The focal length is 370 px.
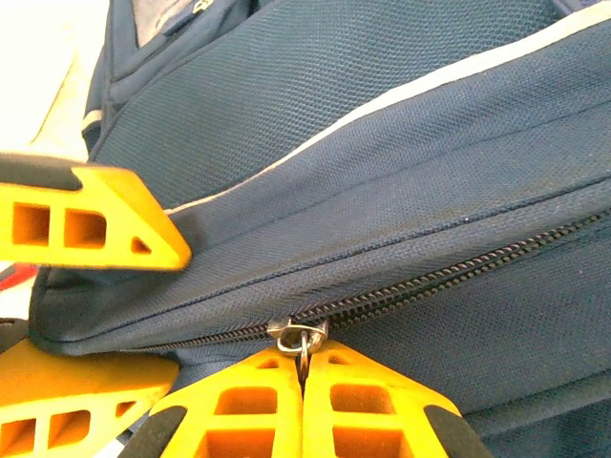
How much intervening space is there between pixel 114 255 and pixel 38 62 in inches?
16.38

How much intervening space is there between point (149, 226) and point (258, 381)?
46 mm

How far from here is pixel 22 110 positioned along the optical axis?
0.39 m

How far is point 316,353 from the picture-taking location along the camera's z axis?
0.08 meters

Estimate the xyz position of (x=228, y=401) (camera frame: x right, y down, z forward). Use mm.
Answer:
(-15, 33, 71)

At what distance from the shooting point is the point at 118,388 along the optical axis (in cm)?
10.1

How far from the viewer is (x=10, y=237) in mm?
79

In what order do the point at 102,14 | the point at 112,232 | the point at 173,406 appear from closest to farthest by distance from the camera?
the point at 173,406 → the point at 112,232 → the point at 102,14

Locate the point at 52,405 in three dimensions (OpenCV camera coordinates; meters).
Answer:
(-0.066, 0.046, 0.096)

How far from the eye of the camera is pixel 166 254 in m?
0.10

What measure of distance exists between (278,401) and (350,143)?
0.06 metres

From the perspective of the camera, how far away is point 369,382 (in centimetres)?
7.2

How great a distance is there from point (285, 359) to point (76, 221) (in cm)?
5.9

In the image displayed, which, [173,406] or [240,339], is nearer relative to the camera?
[173,406]

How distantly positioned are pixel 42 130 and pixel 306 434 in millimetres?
481

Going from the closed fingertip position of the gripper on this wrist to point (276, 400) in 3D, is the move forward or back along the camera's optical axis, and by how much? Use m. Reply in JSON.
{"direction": "back", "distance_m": 0.023}

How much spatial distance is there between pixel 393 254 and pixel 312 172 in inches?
1.18

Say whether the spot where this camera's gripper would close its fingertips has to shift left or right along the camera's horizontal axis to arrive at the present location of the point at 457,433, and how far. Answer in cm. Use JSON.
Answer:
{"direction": "right", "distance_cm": 2.2}

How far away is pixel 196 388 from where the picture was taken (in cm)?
6.9

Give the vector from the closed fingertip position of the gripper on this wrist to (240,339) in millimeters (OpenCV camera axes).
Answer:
(-19, -6, 5)

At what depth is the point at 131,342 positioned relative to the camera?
99mm

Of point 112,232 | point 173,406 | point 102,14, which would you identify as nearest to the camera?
point 173,406

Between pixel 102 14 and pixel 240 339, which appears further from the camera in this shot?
pixel 102 14

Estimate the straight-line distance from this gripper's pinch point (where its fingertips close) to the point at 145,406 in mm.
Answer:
50

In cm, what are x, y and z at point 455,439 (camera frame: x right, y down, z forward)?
(2.2, 3.1, 5.5)

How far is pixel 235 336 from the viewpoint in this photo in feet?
0.32

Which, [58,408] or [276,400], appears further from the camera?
[58,408]
